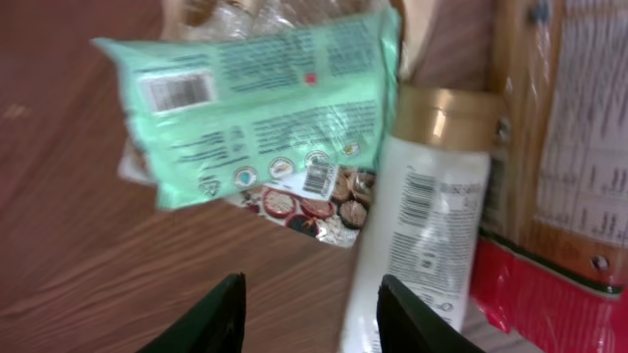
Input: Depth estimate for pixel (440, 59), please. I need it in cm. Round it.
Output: 17 cm.
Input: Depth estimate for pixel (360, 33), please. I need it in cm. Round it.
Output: 16 cm.
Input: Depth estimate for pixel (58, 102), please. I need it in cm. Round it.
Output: 26 cm.
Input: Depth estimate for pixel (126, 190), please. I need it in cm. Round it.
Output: 26 cm.
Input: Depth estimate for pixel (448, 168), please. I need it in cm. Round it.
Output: 15 cm.
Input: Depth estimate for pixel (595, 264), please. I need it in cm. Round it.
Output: 12 cm.
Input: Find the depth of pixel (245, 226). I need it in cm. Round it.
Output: 23 cm.
